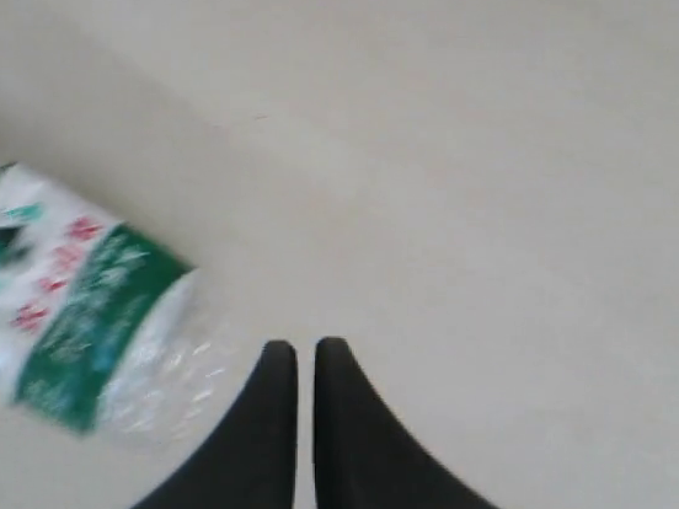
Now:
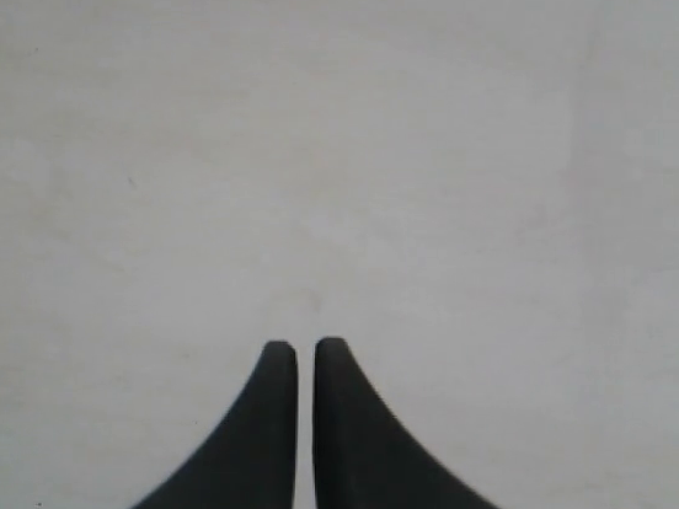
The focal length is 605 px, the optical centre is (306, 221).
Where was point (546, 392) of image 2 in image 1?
out of view
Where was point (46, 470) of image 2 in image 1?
hidden
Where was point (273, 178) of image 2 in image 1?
[594, 270]
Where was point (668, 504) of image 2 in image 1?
out of view
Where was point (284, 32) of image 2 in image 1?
[669, 101]
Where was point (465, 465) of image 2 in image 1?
out of view
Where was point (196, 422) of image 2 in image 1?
hidden
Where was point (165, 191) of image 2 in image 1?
[462, 242]
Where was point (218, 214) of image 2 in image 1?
[514, 289]
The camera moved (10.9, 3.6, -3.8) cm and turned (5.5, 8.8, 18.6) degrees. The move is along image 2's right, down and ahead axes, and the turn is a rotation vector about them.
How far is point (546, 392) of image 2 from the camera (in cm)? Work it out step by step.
Match in image 1: out of view, so can't triangulate
Depth: about 31.9 cm
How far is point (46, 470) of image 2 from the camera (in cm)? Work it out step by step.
Match in image 1: hidden, so can't triangulate
Depth: about 30.8 cm
